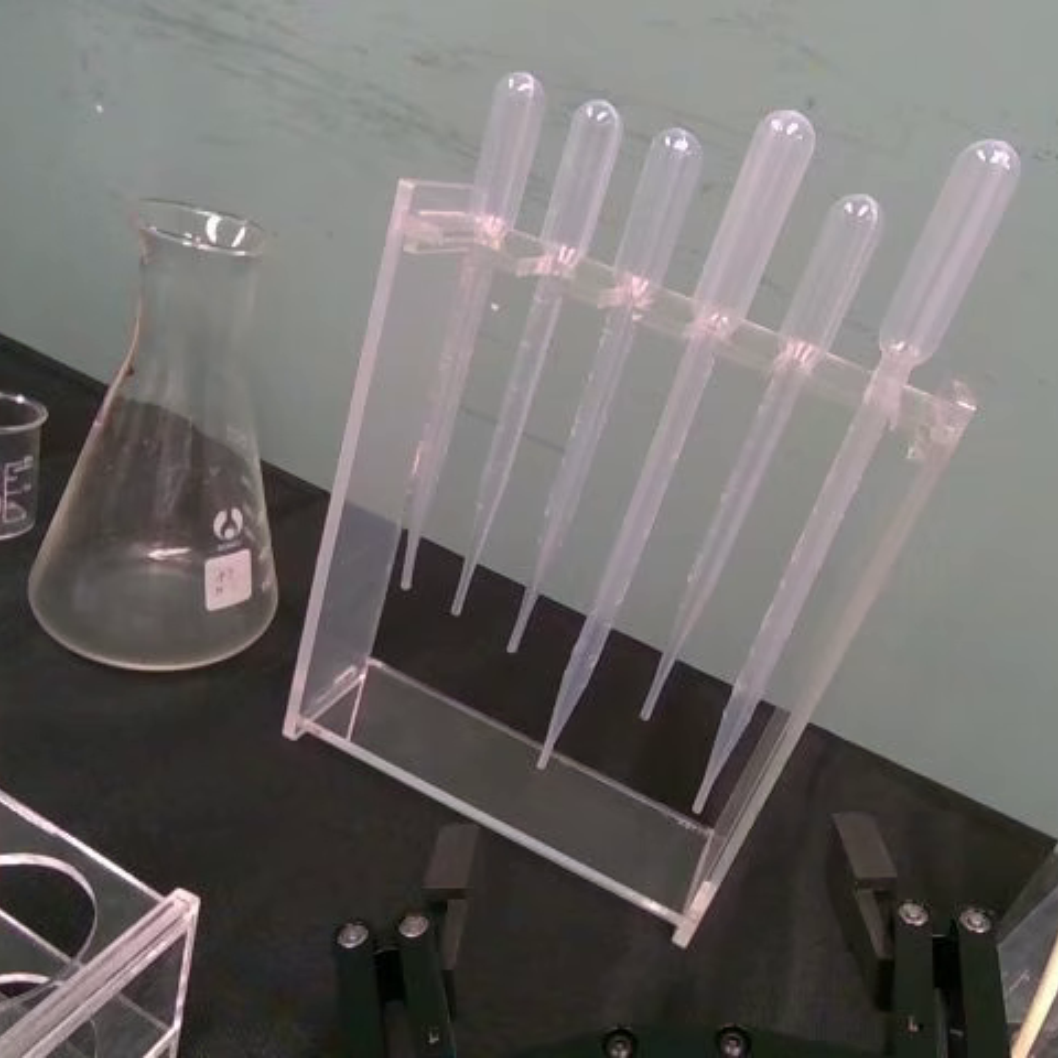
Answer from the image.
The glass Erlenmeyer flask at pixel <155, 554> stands 15.1 cm high.
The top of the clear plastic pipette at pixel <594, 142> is 22.1 cm above the table.
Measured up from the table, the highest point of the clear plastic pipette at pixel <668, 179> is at 22.2 cm.
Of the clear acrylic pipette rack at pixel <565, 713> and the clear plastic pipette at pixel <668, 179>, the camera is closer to the clear plastic pipette.
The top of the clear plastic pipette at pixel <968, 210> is 24.2 cm above the table.
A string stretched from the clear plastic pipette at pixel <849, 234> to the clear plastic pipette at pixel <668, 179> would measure 4.6 cm.
